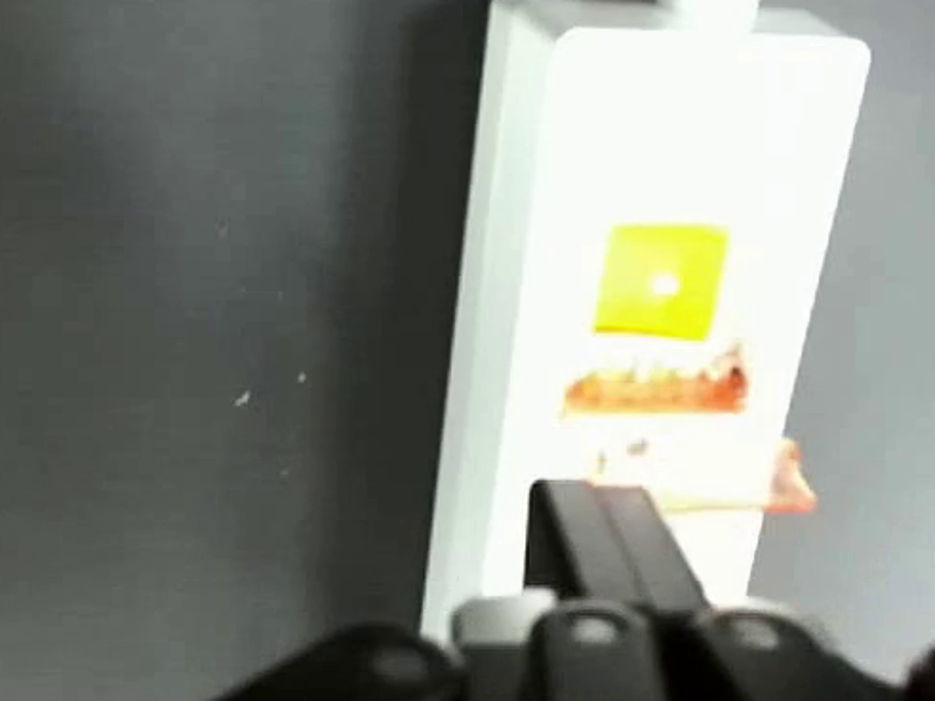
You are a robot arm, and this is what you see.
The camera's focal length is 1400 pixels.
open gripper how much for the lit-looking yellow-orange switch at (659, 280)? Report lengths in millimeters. Roughly 20 mm.
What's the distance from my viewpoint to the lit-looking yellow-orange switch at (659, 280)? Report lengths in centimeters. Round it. Somewhere near 22 cm.
